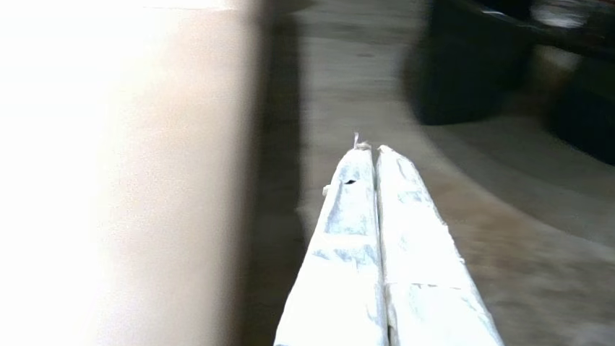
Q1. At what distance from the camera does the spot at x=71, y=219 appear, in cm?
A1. 36.8 cm

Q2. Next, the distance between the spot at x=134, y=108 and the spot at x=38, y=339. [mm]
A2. 250 mm

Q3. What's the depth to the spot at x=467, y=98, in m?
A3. 1.182 m

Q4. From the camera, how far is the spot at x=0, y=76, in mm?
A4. 502 mm

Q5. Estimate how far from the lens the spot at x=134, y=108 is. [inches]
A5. 18.9 in

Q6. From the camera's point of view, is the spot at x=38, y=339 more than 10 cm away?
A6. yes

